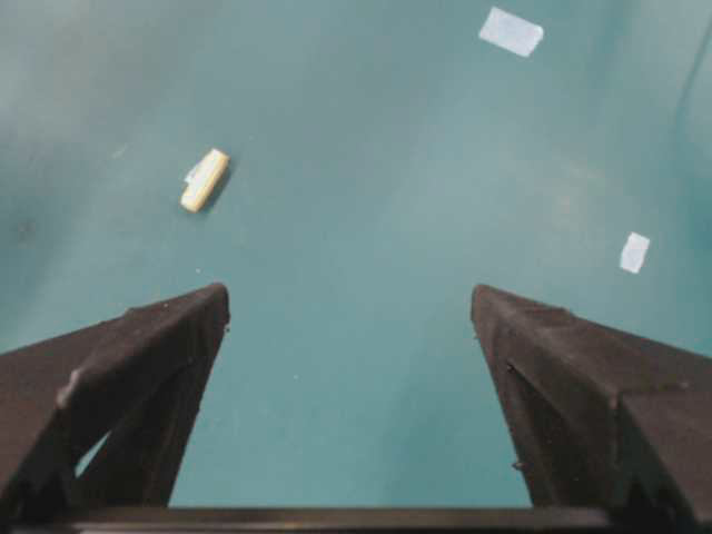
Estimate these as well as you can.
Q: How much greater is the camera distance to the spot at (97, 234) than to the spot at (213, 294)? Roughly is fine.
A: Close to 13 centimetres.
Q: How far back from the lens is the spot at (409, 256)? Roughly is fine.
A: The camera is 31 centimetres from the spot at (409, 256).
Q: how far away is the spot at (486, 105) from the camera in this shot
Roughly is fine.
A: Maybe 33 centimetres.
